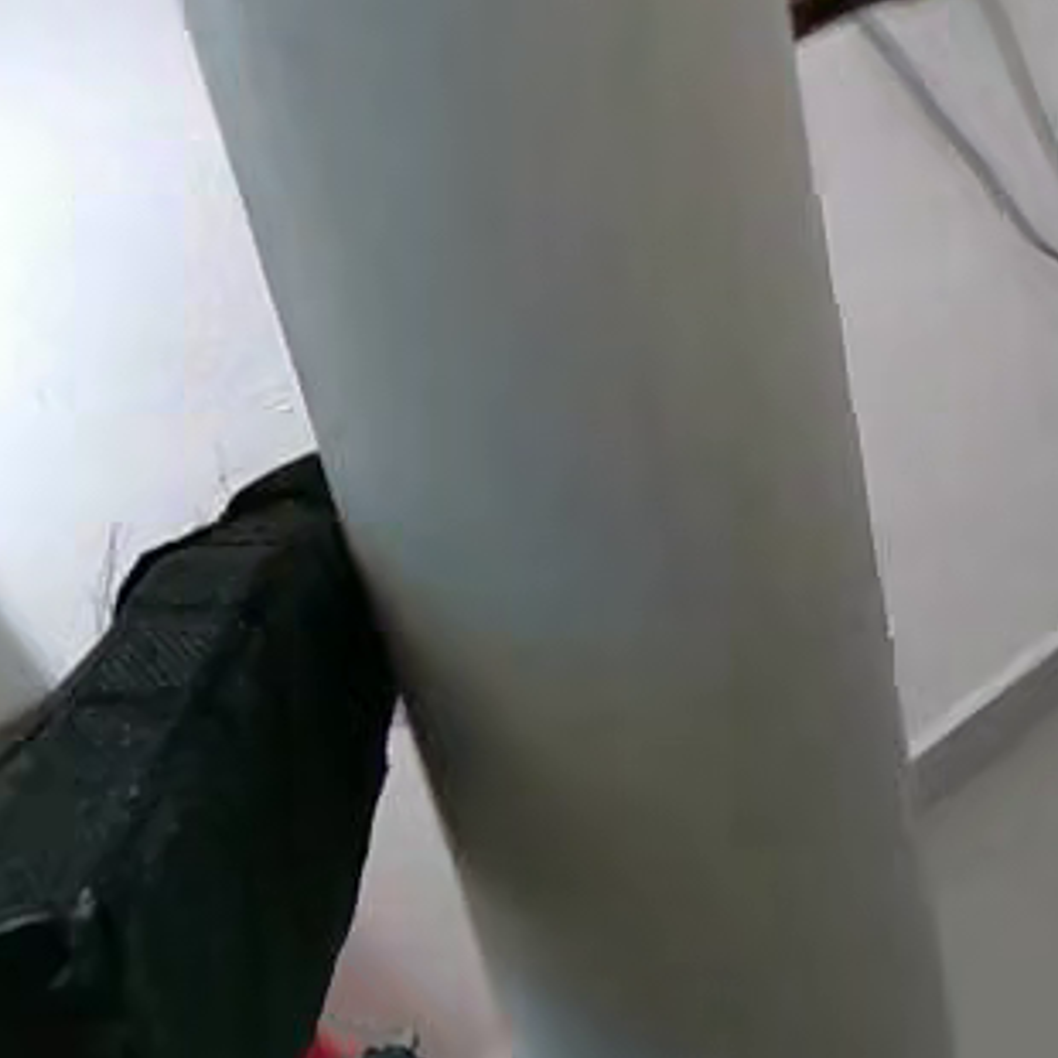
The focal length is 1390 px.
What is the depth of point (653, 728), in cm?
8.0
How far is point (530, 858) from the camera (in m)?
0.086
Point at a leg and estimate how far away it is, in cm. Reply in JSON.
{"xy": [527, 397], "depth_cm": 7.4}
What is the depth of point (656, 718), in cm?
8.0
